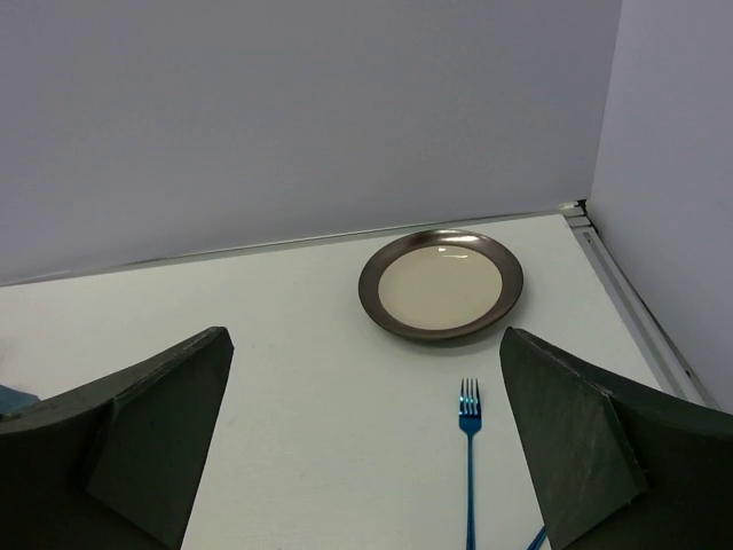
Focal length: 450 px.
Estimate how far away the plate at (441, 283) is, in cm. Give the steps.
Real size ≈ 22.3 cm
Edges: (359, 284), (522, 284)
Size in pixels = 522 - 359 = 163 px
Distance = focal length * real size / size in pixels = 450 * 22.3 / 163 = 61.6 cm
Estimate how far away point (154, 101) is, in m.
0.66
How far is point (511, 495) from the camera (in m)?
0.42
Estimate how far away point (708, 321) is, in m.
0.49
